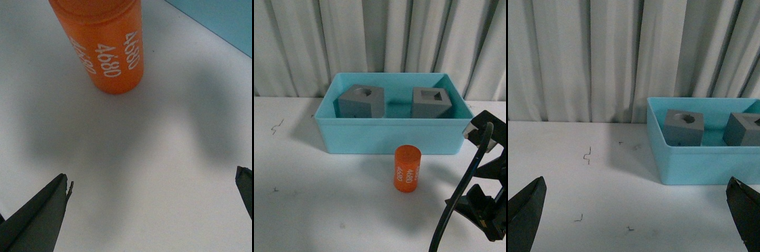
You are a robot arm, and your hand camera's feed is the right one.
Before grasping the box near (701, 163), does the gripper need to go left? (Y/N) N
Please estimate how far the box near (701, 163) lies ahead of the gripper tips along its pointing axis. The box near (701, 163): 258 millimeters.
